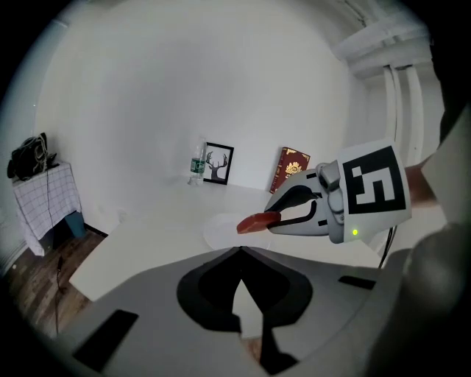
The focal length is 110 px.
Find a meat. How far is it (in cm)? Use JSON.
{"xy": [256, 220], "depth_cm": 16.4}
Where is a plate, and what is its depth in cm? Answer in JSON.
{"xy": [218, 231], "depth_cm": 25.6}
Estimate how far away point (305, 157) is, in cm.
57.1
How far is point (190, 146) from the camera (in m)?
0.532
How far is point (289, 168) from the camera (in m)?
0.584
